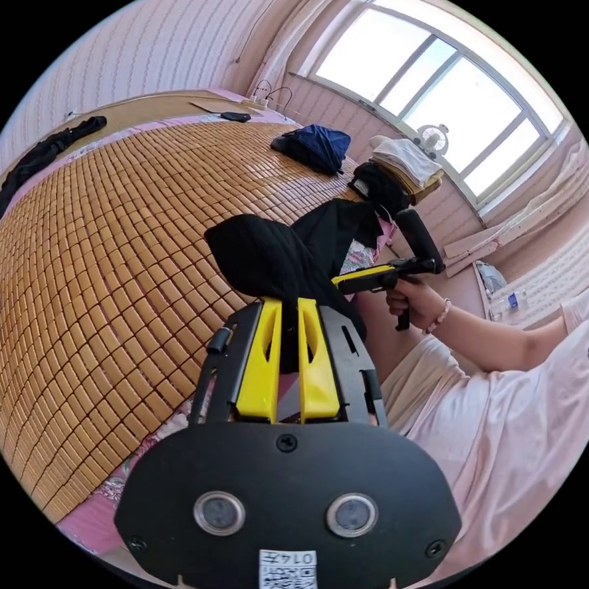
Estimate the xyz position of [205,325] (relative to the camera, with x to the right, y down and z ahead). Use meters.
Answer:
(-0.147, 0.051, 0.286)

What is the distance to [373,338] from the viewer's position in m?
0.426

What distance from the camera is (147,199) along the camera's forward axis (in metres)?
0.336

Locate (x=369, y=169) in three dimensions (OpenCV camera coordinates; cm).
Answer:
(33.0, -54.9, 67.9)

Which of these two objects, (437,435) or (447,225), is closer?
(437,435)

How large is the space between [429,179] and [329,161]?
45.5 centimetres

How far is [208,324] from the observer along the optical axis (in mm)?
289

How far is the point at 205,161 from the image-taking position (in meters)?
0.479

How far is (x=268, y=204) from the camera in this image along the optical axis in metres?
0.489

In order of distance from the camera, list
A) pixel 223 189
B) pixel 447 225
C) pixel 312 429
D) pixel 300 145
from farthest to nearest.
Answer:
pixel 447 225 > pixel 300 145 > pixel 223 189 > pixel 312 429

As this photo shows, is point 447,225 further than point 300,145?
Yes

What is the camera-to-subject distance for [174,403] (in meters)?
0.212

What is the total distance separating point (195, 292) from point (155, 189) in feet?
1.093

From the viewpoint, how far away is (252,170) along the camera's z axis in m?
0.545

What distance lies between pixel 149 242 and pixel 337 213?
53.4 centimetres

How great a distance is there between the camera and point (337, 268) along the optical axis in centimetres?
44.6

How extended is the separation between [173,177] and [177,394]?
0.533 meters

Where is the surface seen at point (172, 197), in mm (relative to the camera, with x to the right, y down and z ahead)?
(-305, -244, 372)

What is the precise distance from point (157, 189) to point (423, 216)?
205.1cm

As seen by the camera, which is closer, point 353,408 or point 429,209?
point 353,408

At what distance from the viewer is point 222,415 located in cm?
5.6

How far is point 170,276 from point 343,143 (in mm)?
994

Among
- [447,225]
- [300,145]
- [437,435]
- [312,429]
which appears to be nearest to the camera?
[312,429]
